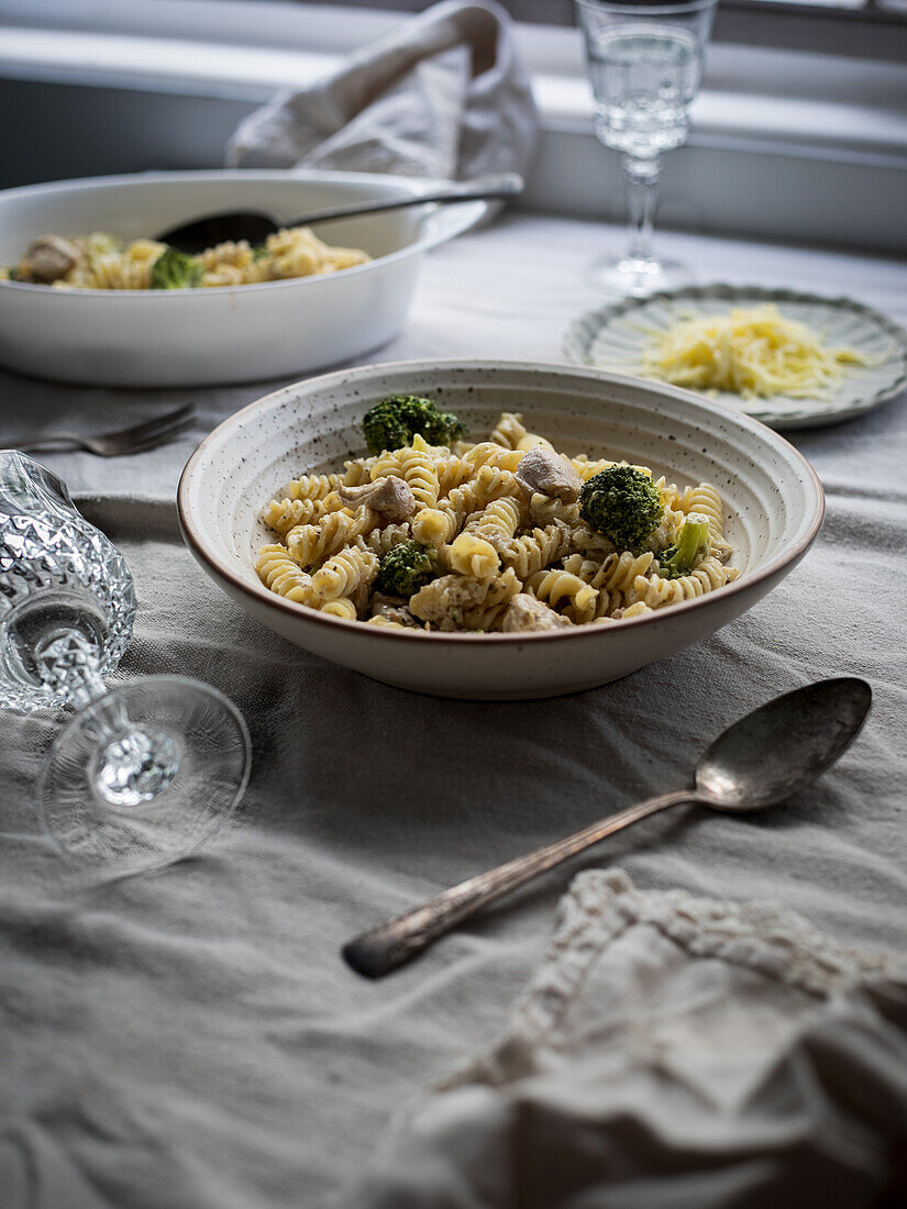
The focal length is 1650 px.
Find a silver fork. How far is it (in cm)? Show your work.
Position in the image: (119, 436)
Edge pixels: (8, 446), (191, 424)
Size in pixels = √((191 − 8)² + (446 − 424)²) = 184 px
Actual size ≈ 8.1 cm
Distance = focal length × actual size / size in pixels = 1650 × 8.1 / 184 = 72.6 cm
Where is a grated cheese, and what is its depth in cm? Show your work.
Position in the image: (747, 355)
Edge pixels: (644, 348), (867, 363)
Size in pixels = √((867 − 644)² + (363 − 348)²) = 224 px
Actual size ≈ 9.9 cm
Distance = focal length × actual size / size in pixels = 1650 × 9.9 / 224 = 72.9 cm
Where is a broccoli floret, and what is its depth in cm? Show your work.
Position in the image: (408, 423)
Edge pixels: (362, 424), (463, 423)
Size in pixels = √((463 − 362)² + (424 − 423)²) = 101 px
Actual size ≈ 3.7 cm
Distance = focal length × actual size / size in pixels = 1650 × 3.7 / 101 = 60.4 cm
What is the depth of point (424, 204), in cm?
81.8
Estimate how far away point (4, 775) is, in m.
0.518
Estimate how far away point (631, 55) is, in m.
0.805
